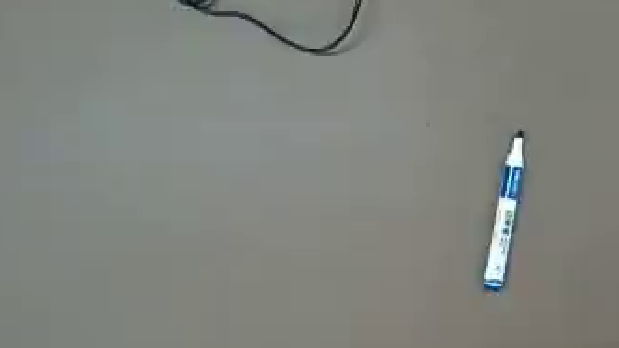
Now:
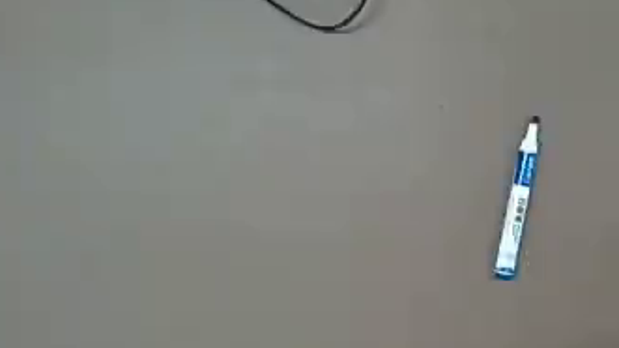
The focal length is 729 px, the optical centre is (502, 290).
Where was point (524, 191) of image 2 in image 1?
[511, 204]
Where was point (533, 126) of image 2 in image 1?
[518, 140]
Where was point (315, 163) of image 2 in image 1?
[307, 181]
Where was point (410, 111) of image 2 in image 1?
[399, 129]
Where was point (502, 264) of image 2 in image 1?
[490, 276]
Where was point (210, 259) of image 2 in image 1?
[207, 276]
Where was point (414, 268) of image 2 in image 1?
[405, 281]
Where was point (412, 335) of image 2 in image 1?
[404, 347]
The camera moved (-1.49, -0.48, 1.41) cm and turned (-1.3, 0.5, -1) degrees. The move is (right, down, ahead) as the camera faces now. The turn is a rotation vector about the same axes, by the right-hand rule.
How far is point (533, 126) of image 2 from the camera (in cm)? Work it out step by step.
In image 1: (518, 140)
Lens distortion: small
Without the rotation = (518, 140) rotated by (1.3, -0.5, 1) degrees = (514, 123)
Parallax in x = 514 - 533 = -19 px
Pixels from centre = 514 - 502 = 12 px
Depth = (focal length * move right - pixels from centre * move ahead) / parallax = (729 * (-1.49) - 12 * 1.41) / (-19) = (-1086.21 - 16.92) / (-19) = -1103.13 / (-19) = 58.1 cm
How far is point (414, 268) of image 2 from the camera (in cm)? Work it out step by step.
In image 1: (405, 281)
Lens distortion: small
Without the rotation = (405, 281) rotated by (1.3, -0.5, 1) degrees = (399, 263)
Parallax in x = 399 - 414 = -15 px
Pixels from centre = 399 - 502 = -103 px
Depth = (focal length * move right - pixels from centre * move ahead) / parallax = (729 * (-1.49) - (-103) * 1.41) / (-15) = (-1086.21 - (-145.23)) / (-15) = -940.98 / (-15) = 62.7 cm
